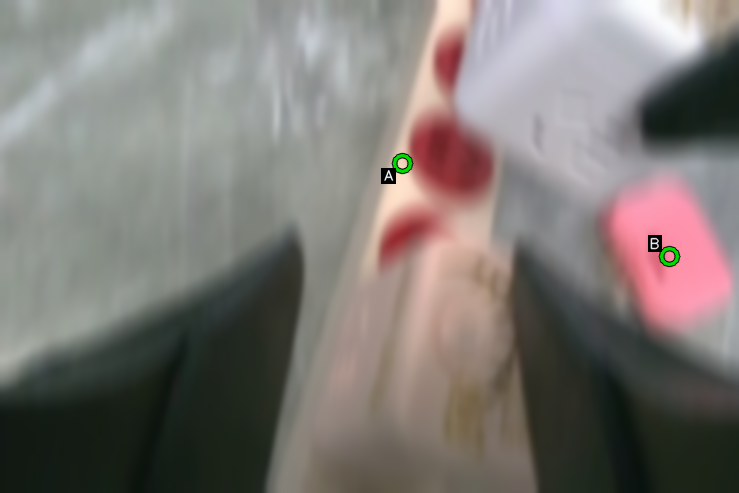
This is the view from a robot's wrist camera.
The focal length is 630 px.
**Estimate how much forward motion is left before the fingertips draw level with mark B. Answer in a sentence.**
Projected onto the approach axis, the distance from the fingertips to mark B comes to 0.080 m.

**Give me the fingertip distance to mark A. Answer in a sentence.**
Measured from the fingertips, mark A is 0.090 m away.

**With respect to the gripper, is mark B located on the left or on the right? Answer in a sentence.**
Mark B is positioned to the gripper's right.

